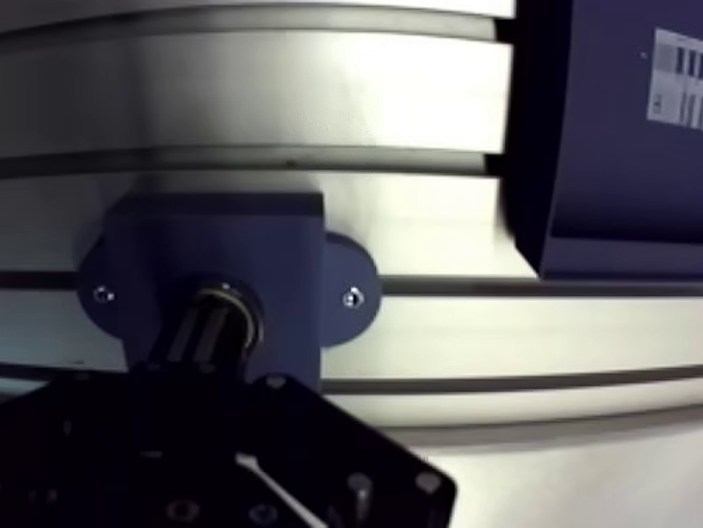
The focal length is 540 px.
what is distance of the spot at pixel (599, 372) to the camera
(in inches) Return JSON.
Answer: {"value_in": 9.7}
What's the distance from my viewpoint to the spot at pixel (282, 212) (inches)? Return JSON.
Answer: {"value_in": 6.8}
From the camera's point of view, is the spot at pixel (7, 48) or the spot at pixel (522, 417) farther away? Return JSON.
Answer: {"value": "spot at pixel (522, 417)"}
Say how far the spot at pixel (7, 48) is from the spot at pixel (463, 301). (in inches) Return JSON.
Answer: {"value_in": 8.2}
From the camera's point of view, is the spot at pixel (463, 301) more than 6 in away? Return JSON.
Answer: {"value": true}
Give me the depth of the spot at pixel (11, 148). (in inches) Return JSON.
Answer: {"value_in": 6.9}
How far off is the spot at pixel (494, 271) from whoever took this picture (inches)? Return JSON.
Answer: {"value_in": 8.3}
